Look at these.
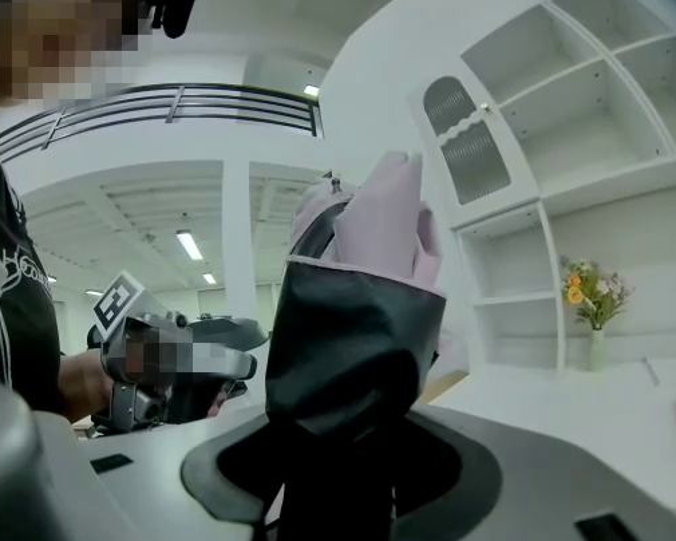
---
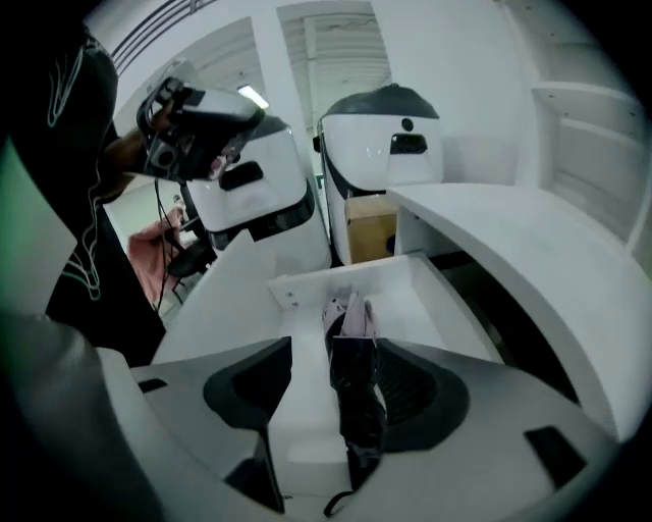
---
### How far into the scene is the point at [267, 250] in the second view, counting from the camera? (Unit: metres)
around 0.67 metres

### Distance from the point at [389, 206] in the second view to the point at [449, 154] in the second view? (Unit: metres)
around 0.70 metres

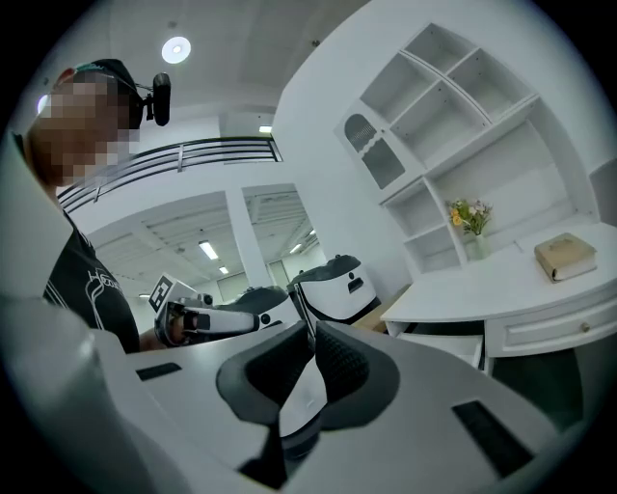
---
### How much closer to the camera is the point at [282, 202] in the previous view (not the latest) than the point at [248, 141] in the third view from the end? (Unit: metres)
1.04 metres

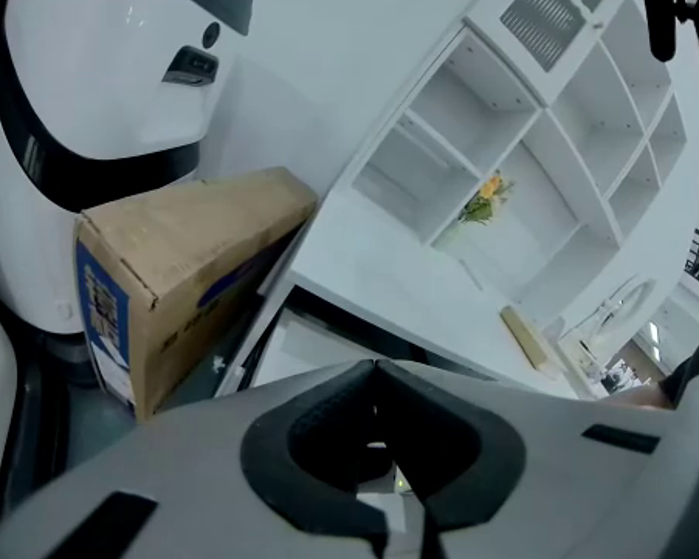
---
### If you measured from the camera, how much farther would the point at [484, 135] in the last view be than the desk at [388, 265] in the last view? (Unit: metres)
around 0.17 metres

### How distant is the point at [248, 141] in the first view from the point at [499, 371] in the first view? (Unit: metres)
around 2.34 metres

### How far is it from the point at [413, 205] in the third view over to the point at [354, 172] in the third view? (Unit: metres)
around 0.63 metres

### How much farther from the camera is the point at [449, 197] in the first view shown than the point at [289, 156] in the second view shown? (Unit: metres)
0.12 metres

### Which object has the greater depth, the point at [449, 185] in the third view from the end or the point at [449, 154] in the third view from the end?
the point at [449, 154] in the third view from the end

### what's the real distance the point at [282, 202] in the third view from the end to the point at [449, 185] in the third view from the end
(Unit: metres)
around 0.57 metres

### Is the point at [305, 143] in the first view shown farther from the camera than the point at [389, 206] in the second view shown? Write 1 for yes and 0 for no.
1

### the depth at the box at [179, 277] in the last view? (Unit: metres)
around 0.25 metres

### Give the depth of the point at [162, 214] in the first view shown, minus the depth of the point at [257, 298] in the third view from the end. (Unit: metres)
1.98 metres

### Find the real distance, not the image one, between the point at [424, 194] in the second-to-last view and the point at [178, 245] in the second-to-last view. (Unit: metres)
around 4.01 metres

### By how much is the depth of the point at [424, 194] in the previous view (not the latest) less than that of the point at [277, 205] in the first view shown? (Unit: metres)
2.02 metres

